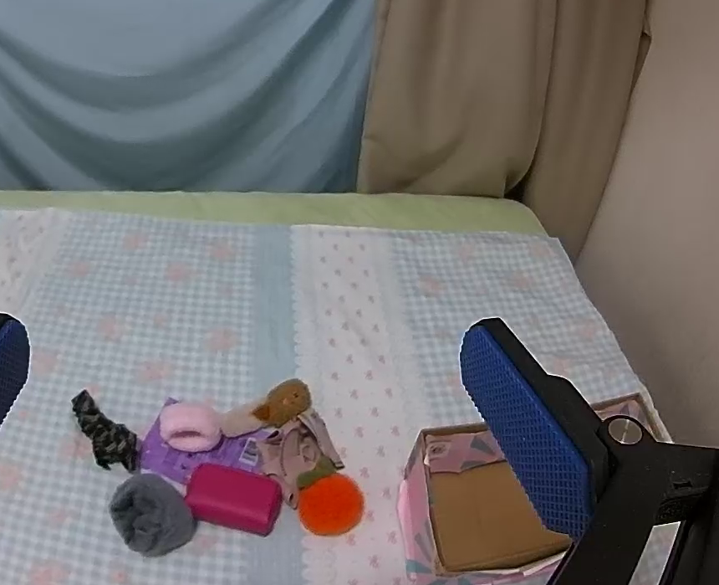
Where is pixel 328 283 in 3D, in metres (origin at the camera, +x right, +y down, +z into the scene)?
(-0.053, -0.016, 0.876)

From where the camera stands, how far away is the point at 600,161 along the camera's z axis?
1002 mm

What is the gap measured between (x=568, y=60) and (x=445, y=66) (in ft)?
0.875

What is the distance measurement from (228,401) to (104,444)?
0.178 m

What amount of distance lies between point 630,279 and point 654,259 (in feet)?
0.271

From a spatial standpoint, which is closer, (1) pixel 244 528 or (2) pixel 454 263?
(1) pixel 244 528

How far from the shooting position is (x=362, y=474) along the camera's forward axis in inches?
24.42

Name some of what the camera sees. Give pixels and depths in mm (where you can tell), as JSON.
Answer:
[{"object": "bed", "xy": [164, 281], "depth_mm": 818}, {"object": "magenta block", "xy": [232, 499], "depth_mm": 530}, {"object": "small teddy", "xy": [278, 404], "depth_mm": 638}, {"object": "orange pom-pom", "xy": [331, 503], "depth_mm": 557}, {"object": "blue cloth", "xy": [122, 47], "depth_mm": 891}, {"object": "pink ring", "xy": [191, 423]}]

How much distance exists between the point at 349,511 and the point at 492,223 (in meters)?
0.703

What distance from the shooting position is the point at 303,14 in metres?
0.925

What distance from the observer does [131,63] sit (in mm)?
919

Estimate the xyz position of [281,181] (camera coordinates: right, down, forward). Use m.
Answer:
(-0.182, -0.261, 1.174)

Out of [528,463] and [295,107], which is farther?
[295,107]

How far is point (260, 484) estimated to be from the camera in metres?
0.552

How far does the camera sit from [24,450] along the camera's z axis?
21.10 inches

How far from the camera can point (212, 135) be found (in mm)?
1064

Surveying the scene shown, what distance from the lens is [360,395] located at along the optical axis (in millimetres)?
713

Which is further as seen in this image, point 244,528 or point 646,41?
point 646,41
